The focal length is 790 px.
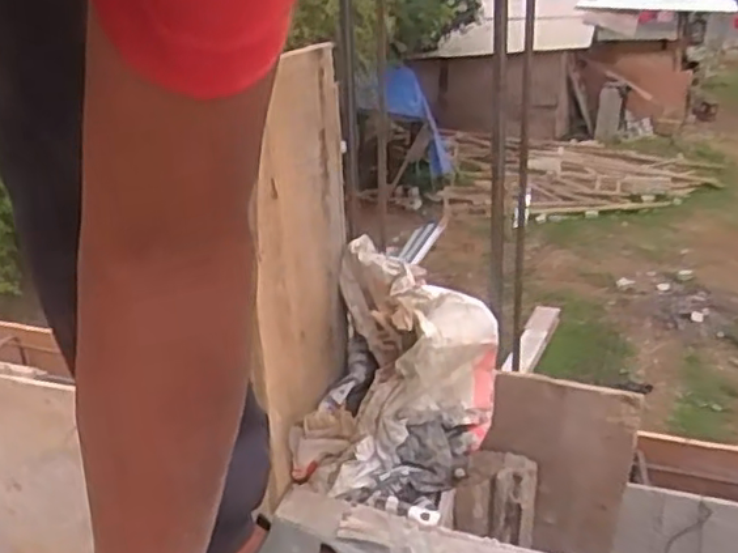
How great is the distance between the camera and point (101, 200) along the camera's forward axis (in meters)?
0.300

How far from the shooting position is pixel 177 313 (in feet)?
1.034

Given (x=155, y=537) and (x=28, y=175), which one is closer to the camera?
(x=155, y=537)

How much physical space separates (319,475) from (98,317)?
402 millimetres

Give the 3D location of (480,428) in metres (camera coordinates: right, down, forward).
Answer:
(0.100, 0.137, 0.717)

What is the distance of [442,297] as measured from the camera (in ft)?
2.301

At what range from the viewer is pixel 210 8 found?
25.0 cm

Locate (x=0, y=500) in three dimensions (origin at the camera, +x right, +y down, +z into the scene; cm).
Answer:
(-53.8, 32.6, 110.5)

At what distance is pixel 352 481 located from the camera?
0.692 m

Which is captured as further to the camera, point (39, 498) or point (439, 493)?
point (39, 498)

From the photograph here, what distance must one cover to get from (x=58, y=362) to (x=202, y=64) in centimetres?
102.6

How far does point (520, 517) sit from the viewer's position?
777mm

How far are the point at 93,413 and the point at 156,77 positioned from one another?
0.522ft

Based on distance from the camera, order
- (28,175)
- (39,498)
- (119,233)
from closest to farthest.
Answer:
(119,233), (28,175), (39,498)

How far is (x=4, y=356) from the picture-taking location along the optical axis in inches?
44.56

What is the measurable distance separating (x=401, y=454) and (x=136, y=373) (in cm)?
42.1

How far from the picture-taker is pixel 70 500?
1.097 meters

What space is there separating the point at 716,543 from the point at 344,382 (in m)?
0.374

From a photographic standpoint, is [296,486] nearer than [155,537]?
No

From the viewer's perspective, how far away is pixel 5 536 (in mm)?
1145

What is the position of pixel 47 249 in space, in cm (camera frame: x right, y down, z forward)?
(-18.5, -1.6, 44.5)

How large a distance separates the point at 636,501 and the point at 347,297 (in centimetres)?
35.3

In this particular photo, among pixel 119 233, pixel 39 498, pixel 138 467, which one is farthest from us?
pixel 39 498
